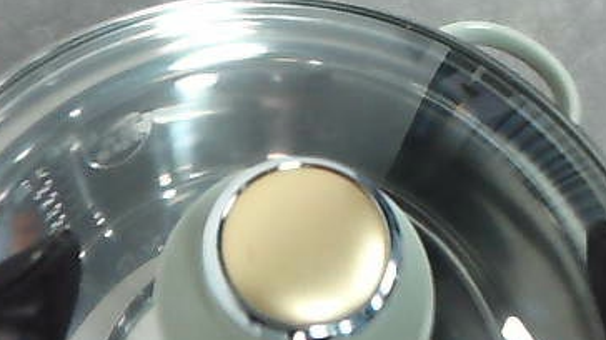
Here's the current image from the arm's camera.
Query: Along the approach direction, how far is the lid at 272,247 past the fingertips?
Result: 3.6 centimetres
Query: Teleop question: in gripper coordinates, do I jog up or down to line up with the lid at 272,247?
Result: down
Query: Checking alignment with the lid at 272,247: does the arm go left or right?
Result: left
